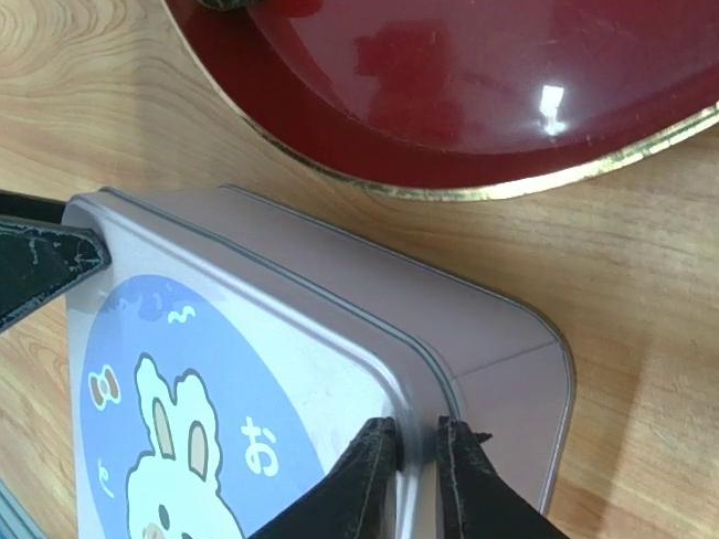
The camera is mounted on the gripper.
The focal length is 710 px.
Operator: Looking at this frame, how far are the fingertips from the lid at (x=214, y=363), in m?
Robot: 0.075
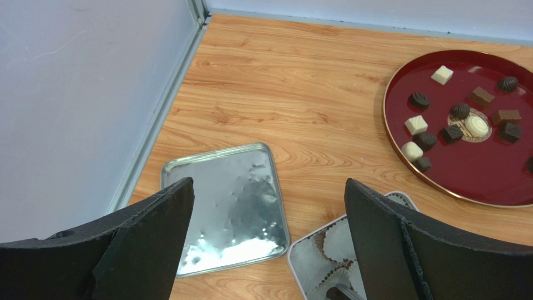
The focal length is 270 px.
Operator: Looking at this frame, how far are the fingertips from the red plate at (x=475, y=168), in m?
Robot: 0.429
